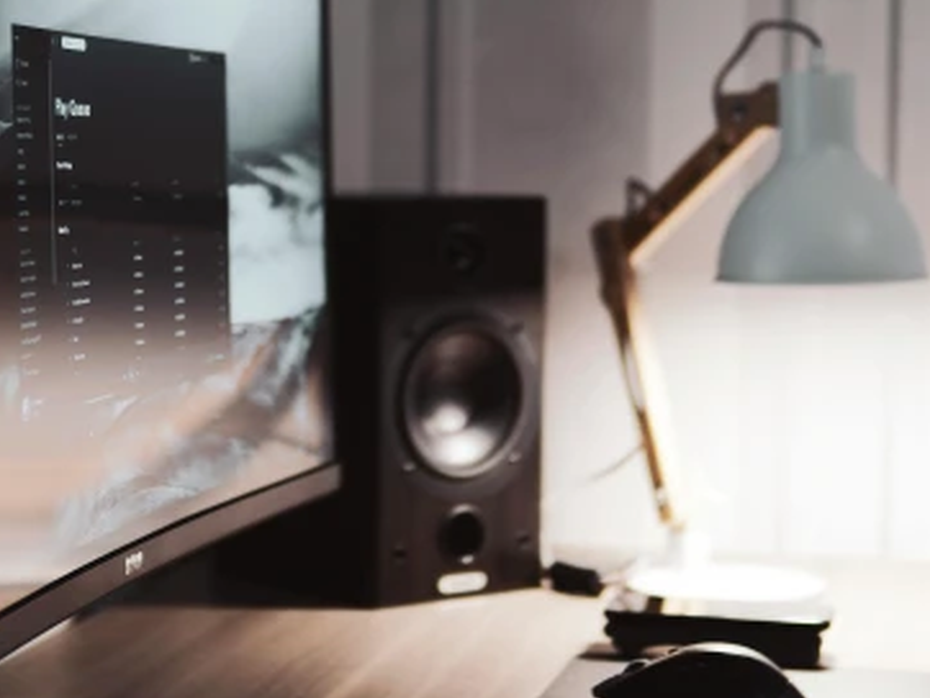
Input: If you measured from the camera, how much farther would the desk lamp at 756,250 be than the curved monitor at 44,247? [metres] Reply in plain English.
Output: In this image, the desk lamp at 756,250 is behind the curved monitor at 44,247 by roughly 0.44 metres.
Input: From the viewpoint of this shot, is the point at 348,588 under 1 metre away? Answer yes or no.
Output: No
Input: Find the distance between the computer mouse and the camera. [metres] Reply in plain English.
Output: Measured from the camera, the computer mouse is 1.56 metres away.
Input: What is the distance between the camera and the point at 394,265? [metres] Reply in plain English.
Output: Relative to the camera, the point at 394,265 sits at a depth of 1.91 metres.
Input: Can you tell how far the point at 468,570 is from the camera? [metres] Reply in plain English.
Output: Measured from the camera, the point at 468,570 is 1.94 metres away.
Input: Kindly provide the distance between the computer mouse at 702,694 and the curved monitor at 44,247. [metres] Reply in plain English.
Output: The segment joining the computer mouse at 702,694 and the curved monitor at 44,247 has a length of 0.44 metres.
Input: In this picture, how far from the camera is the point at 453,419? [metres] Reply in plain English.
Output: The point at 453,419 is at a depth of 1.97 metres.
